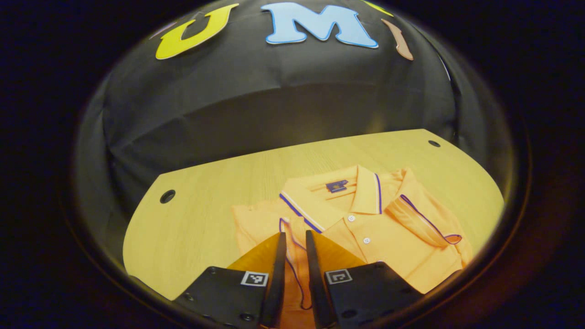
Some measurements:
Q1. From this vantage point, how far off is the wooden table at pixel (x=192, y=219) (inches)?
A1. 8.1 in

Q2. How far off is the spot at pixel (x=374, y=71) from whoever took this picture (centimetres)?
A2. 32.2 cm

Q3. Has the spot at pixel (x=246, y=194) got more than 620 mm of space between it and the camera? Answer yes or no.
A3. no

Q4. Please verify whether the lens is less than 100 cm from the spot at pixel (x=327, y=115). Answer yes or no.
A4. yes

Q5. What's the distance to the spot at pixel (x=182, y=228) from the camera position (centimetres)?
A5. 18.5 cm

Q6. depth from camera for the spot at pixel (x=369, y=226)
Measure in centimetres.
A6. 16.3 cm

